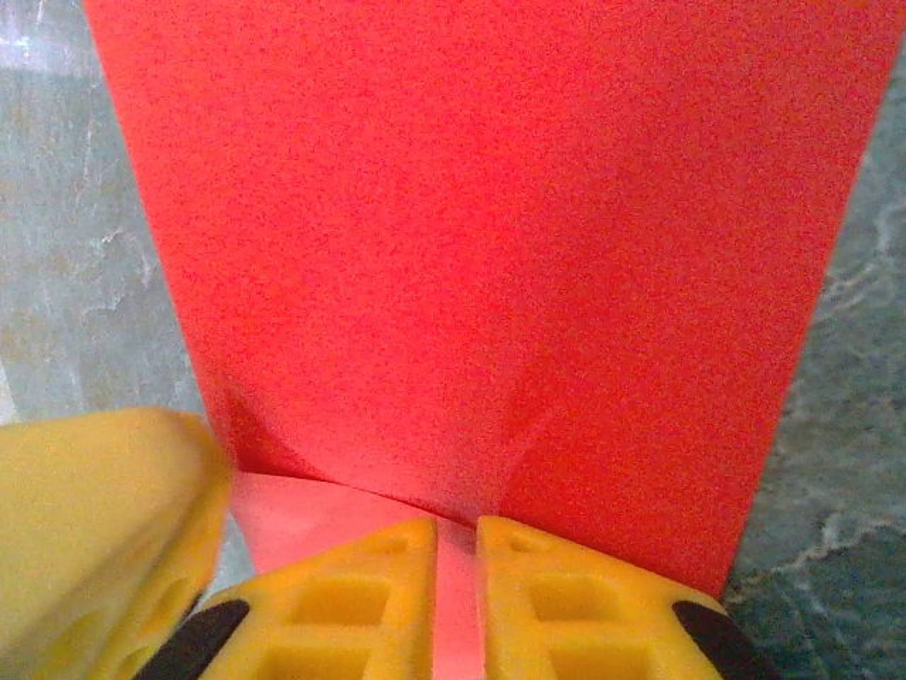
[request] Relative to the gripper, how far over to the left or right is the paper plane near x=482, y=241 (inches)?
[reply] Just about 0.1 in right.
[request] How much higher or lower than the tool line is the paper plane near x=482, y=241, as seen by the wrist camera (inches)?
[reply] Around 2.1 in up, I think.
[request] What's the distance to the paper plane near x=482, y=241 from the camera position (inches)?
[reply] 2.8 in or so.
